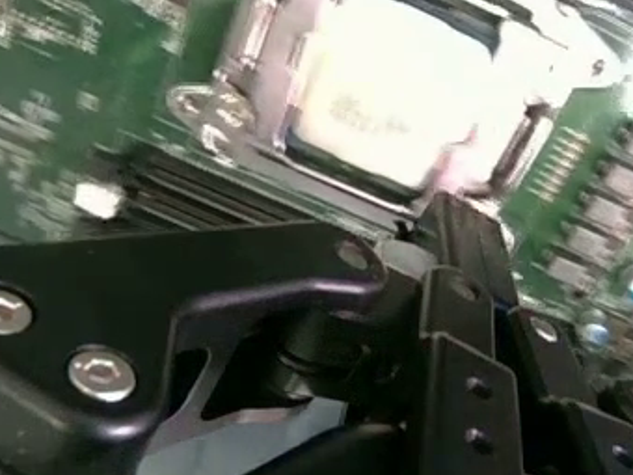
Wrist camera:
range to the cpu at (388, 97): 8 inches
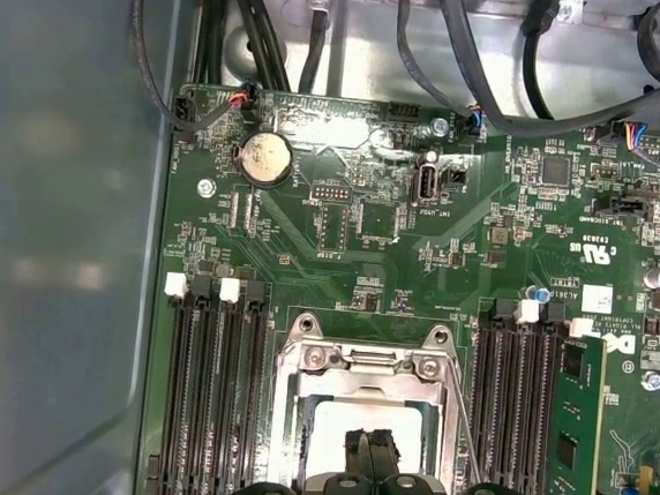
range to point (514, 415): 7 inches
